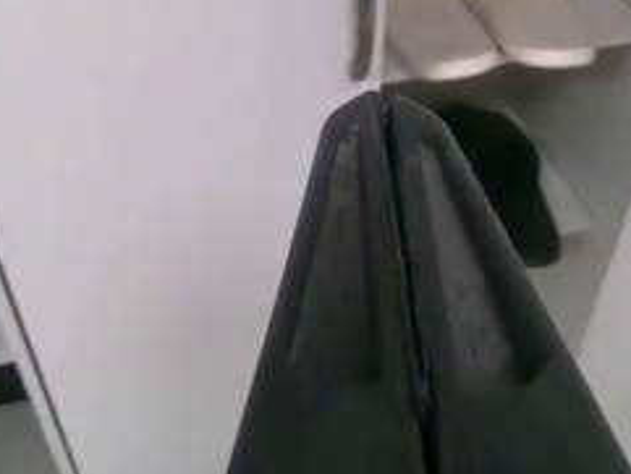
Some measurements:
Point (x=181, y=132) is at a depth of 49cm.
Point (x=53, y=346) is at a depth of 59cm.
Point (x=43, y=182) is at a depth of 49cm.
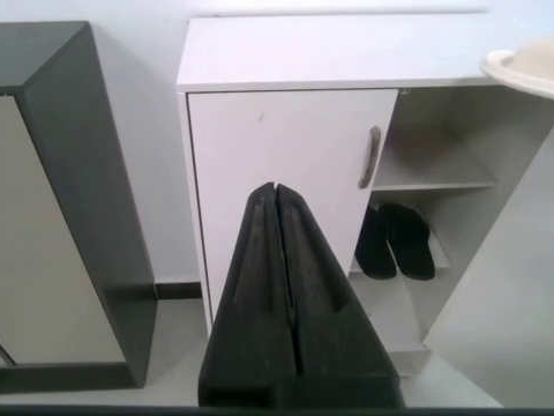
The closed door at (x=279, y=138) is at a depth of 47cm.
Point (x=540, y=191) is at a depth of 56cm.
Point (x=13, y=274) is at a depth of 57cm.
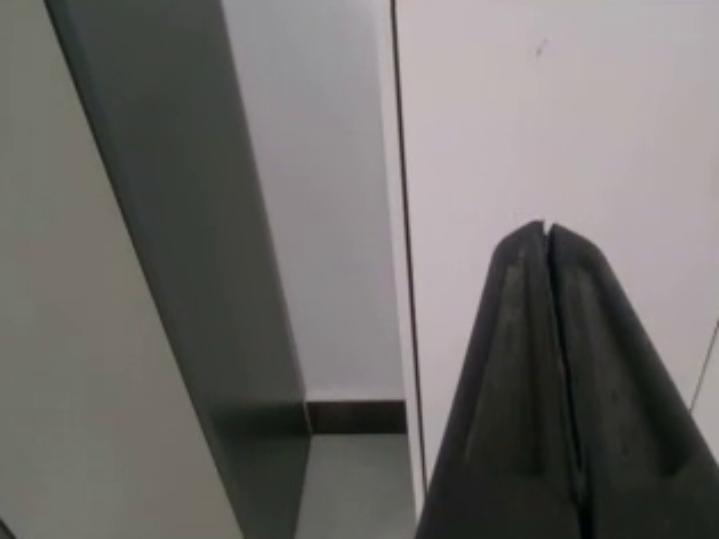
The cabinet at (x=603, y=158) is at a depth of 47cm.
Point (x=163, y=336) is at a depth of 62cm.
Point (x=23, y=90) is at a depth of 49cm.
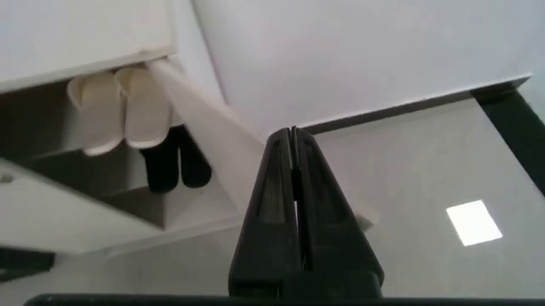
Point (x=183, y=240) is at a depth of 96cm.
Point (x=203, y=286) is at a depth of 90cm.
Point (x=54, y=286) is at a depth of 93cm.
